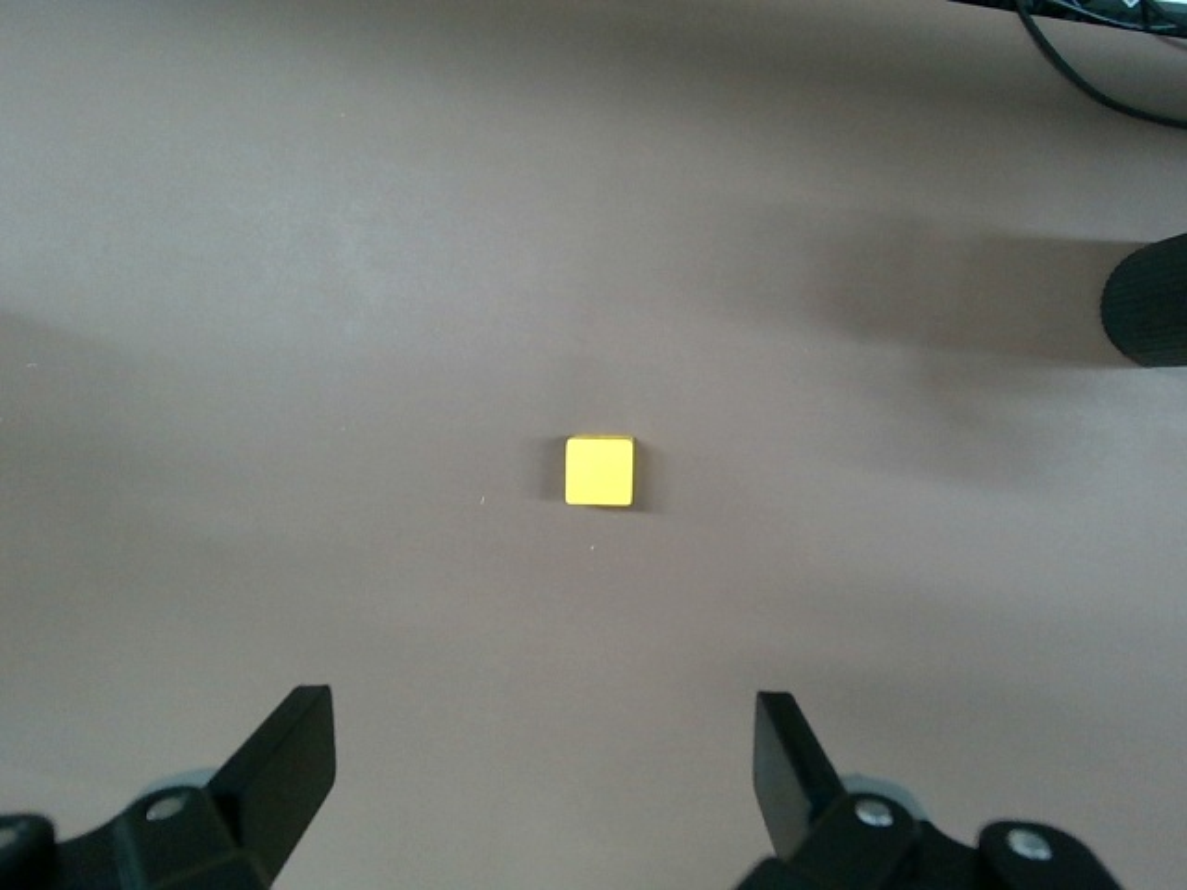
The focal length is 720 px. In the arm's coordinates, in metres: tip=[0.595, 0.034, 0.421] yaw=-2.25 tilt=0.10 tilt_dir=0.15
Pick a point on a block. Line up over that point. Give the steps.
Block: at (598, 473)
Where the gripper would land: (616, 503)
Error right in the picture ≈ -0.013 m
Error up in the picture ≈ 0.022 m
Picture right, in the arm's axes = (cos(yaw), sin(yaw)) = (cos(-2.25), sin(-2.25)) = (-0.628, -0.778)
Picture up, in the arm's axes = (-sin(yaw), cos(yaw)) = (0.778, -0.628)
Move = error right × picture right + error up × picture up = -0.013 × (-0.628, -0.778) + 0.022 × (0.778, -0.628) = (0.025, -0.004) m
New position = tip + move = (0.595, 0.034) + (0.025, -0.004) = (0.620, 0.030) m
Length of the move = √(0.025² + (-0.004)²) = 0.025 m
Lined up already (within 0.02 m)? 0.025 ≥ 0.02, so no
